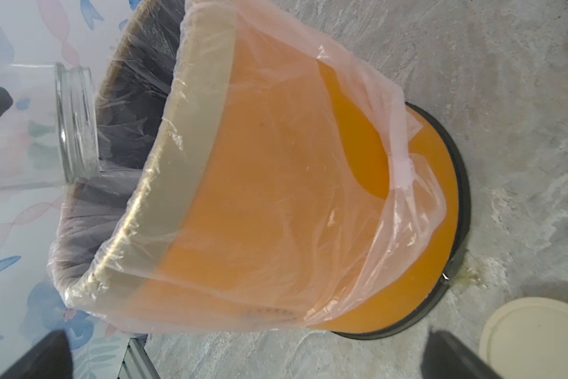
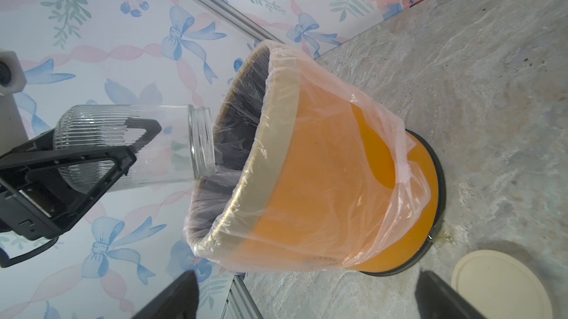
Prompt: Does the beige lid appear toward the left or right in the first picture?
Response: right

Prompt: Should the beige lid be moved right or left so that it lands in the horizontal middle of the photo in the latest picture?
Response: left

